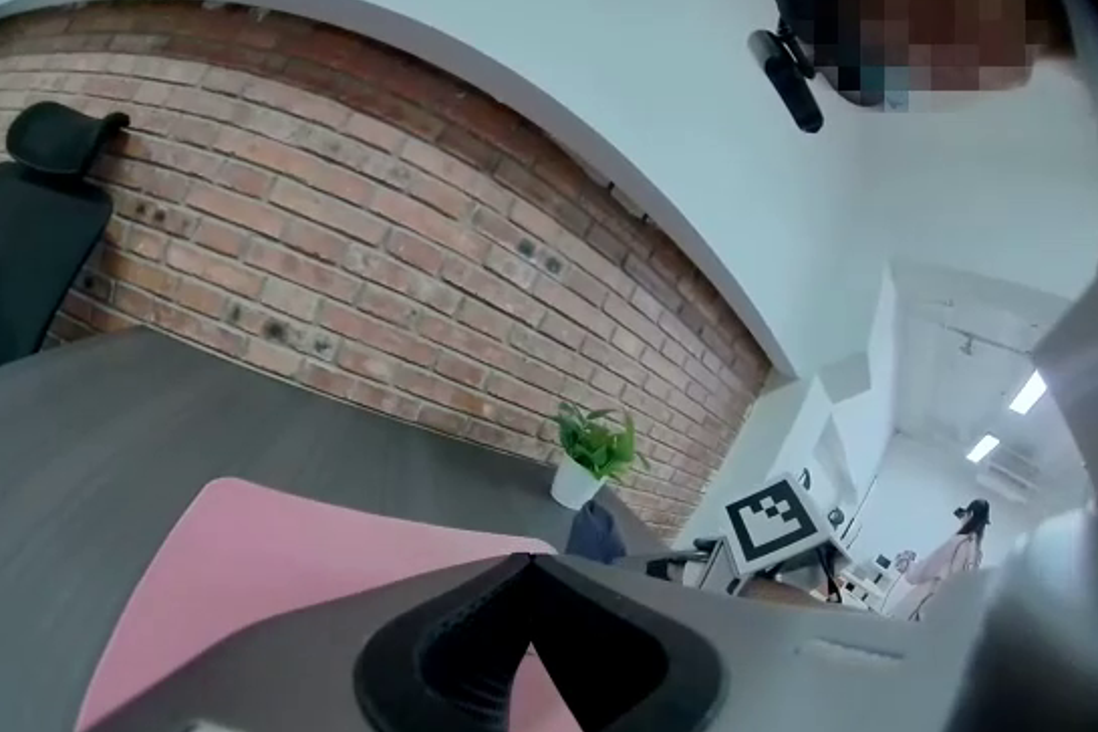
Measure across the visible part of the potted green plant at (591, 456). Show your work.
True span ≈ 13.8 cm
Endpoints: (565, 455), (633, 459)
Span in the image = √((633 − 565)² + (459 − 455)²) = 68 px
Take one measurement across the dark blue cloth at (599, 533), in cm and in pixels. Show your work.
True span ≈ 5.3 cm
Endpoints: (573, 526), (622, 539)
Span in the image = √((622 − 573)² + (539 − 526)²) = 51 px
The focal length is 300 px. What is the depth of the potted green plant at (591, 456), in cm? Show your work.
Distance from the camera = focal length × true span ÷ span in the image = 300 × 13.8 ÷ 68 = 60.9 cm
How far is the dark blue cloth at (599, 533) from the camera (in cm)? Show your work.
Distance from the camera = focal length × true span ÷ span in the image = 300 × 5.3 ÷ 51 = 31.2 cm
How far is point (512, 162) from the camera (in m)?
0.515
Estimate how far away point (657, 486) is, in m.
1.022
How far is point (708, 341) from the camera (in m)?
0.876
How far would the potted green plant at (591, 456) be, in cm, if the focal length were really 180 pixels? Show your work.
Distance from the camera = focal length × true span ÷ span in the image = 180 × 13.8 ÷ 68 = 36.5 cm
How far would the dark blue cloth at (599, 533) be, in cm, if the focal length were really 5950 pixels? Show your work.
Distance from the camera = focal length × true span ÷ span in the image = 5950 × 5.3 ÷ 51 = 618.3 cm
